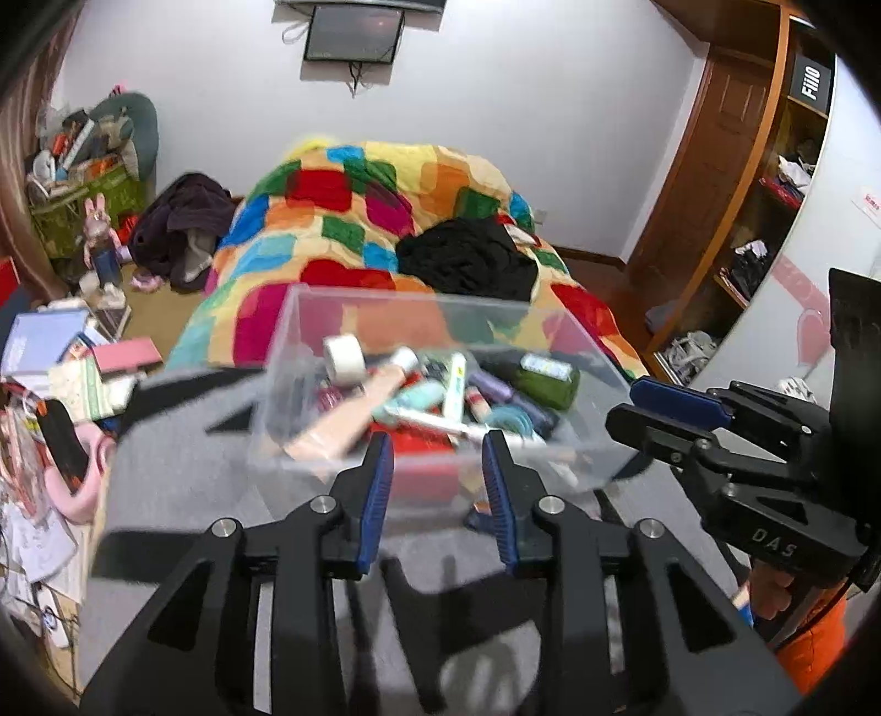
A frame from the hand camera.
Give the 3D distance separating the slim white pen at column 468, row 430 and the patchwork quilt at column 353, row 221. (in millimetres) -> It comes to 618 millimeters.
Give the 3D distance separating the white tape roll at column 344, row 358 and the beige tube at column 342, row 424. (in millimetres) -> It comes to 58 millimeters.
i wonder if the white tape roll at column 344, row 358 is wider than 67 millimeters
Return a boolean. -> False
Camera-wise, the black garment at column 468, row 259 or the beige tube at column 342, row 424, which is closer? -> The beige tube, I think.
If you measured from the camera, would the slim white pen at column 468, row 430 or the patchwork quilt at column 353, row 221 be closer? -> It looks like the slim white pen is nearer.
